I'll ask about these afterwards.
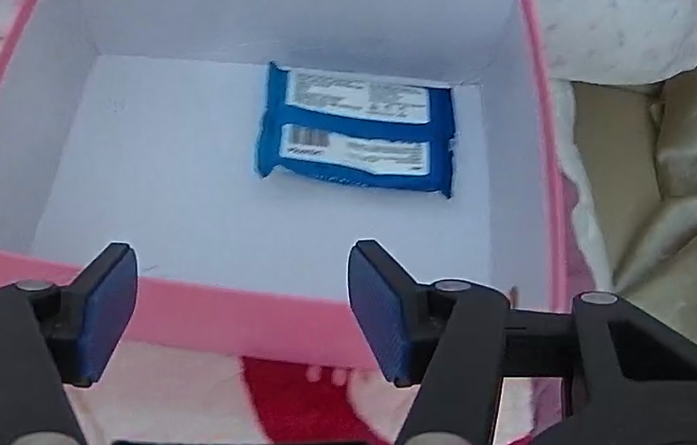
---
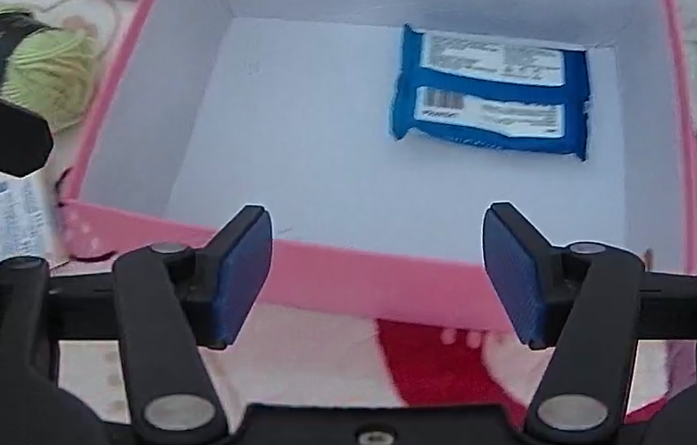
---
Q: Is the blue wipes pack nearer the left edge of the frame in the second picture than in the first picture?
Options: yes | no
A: no
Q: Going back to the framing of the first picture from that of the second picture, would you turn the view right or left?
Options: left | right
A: right
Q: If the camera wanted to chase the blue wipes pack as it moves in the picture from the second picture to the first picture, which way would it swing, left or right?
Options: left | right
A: left
